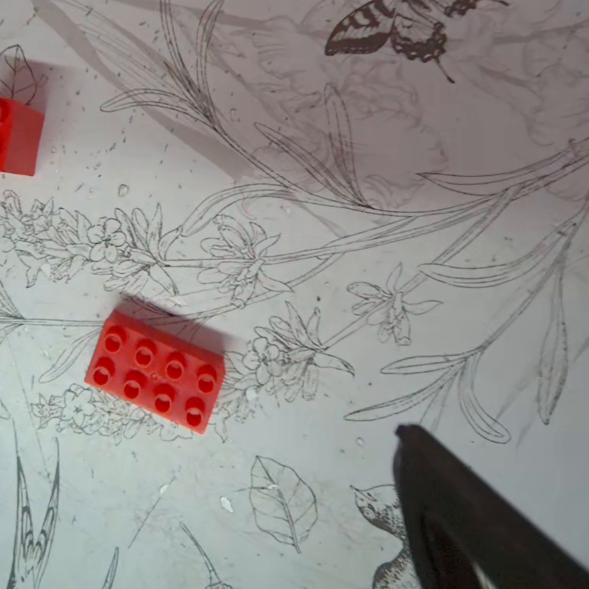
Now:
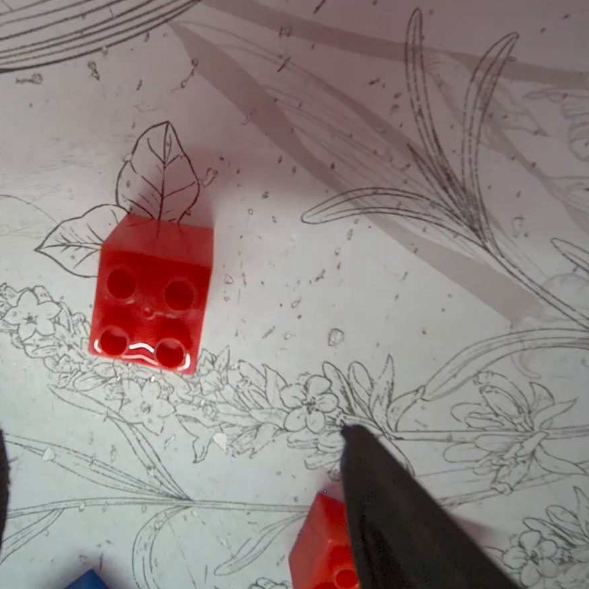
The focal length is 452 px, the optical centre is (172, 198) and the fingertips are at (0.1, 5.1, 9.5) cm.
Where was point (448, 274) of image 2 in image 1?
[192, 146]
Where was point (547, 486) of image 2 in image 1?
[268, 301]
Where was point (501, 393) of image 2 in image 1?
[231, 230]
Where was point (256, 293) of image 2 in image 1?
[71, 159]
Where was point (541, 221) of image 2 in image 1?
[247, 111]
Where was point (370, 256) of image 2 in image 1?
[144, 133]
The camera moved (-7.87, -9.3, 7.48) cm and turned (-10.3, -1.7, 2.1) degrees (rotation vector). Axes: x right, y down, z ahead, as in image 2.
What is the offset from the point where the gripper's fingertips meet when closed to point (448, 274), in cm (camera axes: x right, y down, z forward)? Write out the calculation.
Same point in image 1: (192, 146)
Lens distortion: small
With the camera's turn undone = (192, 146) rotated by (10.3, 1.7, -2.1) degrees = (203, 60)
Parallax in x = 203 − 448 = -245 px
Pixels from centre = 203 − 172 = 31 px
Depth = (focal length × move right − pixels from centre × move ahead) ÷ parallax = (452 × (-7.87) − 31 × 7.48) ÷ (-245) = (-3557.24 − 231.88) ÷ (-245) = -3789.12 ÷ (-245) = 15.5 cm
Right of the camera ≈ 9.5 cm
Down from the camera ≈ 2.4 cm
Offset = (right, down, depth) − fingertips = (9.5, 2.4, 15.5) − (0.1, 5.1, 9.5) = (9.4, -2.7, 6.0) cm
Would the fingertips close on that exact spot? no
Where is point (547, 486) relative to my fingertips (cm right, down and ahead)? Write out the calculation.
Same point in image 1: (268, 301)
Lens distortion: small
With the camera's turn undone = (268, 301) rotated by (10.3, 1.7, -2.1) degrees = (282, 215)
Parallax in y = 215 − 486 = -271 px
Pixels from centre = 215 − 198 = 17 px
Depth = (focal length × move down − pixels from centre × move ahead) ÷ parallax = (452 × (-9.3) − 17 × 7.48) ÷ (-271) = (-4203.6 − 127.16) ÷ (-271) = -4330.76 ÷ (-271) = 16.0 cm
Right of the camera ≈ 13.3 cm
Down from the camera ≈ 9.5 cm
Offset = (right, down, depth) − fingertips = (13.3, 9.5, 16.0) − (0.1, 5.1, 9.5) = (13.2, 4.4, 6.5) cm
Would the fingertips close on that exact spot? no
